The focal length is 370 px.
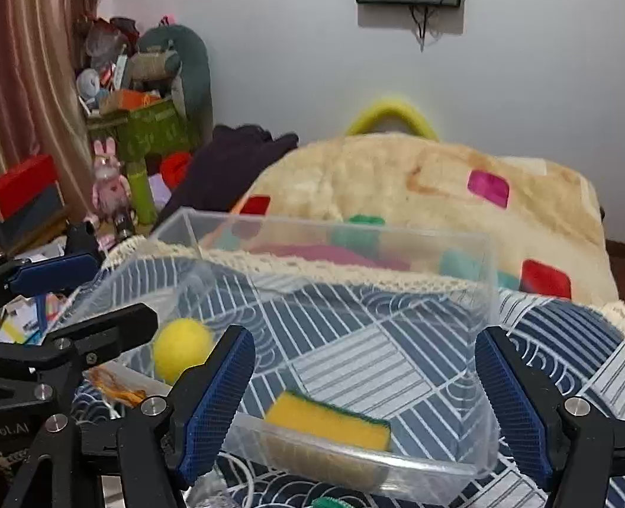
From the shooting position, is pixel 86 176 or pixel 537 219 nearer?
pixel 537 219

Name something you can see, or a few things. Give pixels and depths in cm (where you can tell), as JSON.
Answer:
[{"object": "plush blanket", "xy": [432, 187], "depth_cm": 62.3}, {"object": "bin", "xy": [483, 276]}]

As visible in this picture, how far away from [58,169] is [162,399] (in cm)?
189.3

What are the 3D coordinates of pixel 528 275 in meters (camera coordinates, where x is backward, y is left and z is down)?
(-0.458, -0.306, 0.032)

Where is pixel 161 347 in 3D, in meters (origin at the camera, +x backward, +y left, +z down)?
(-0.222, 0.101, 0.061)

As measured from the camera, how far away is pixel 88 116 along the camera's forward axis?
1.41 metres

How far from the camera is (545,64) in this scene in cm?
102.6

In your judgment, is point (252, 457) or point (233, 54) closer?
point (252, 457)

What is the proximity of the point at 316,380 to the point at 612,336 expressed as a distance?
0.22m

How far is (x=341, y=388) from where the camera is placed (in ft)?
0.74

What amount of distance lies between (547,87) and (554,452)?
1472 mm

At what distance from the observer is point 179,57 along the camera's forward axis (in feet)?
4.71

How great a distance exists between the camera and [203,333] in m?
0.23

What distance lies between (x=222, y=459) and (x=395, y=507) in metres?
0.10

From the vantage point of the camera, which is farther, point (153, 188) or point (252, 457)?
point (153, 188)

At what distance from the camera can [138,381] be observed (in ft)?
0.54

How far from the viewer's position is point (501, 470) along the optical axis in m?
0.15

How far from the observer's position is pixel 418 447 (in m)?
0.18
